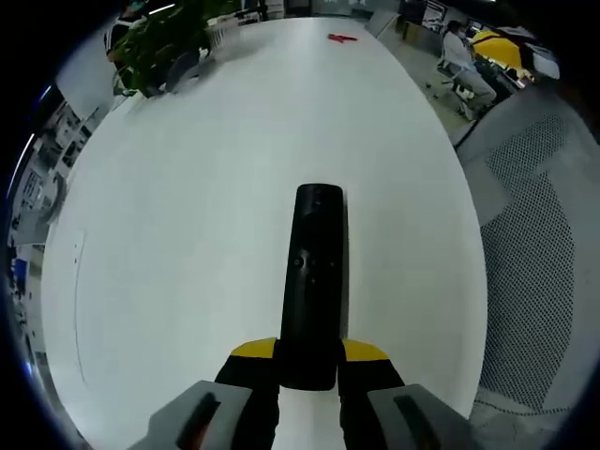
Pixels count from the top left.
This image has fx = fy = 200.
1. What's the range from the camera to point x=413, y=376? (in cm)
about 12.0 cm
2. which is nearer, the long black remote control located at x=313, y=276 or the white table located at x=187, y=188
the long black remote control
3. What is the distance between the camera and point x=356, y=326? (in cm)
about 13.7 cm
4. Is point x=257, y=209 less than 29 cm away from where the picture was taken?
yes
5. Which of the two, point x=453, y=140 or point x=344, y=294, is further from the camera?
point x=453, y=140
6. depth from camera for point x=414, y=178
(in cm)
about 17.6 cm
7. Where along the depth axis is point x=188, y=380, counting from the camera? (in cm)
about 12.1 cm
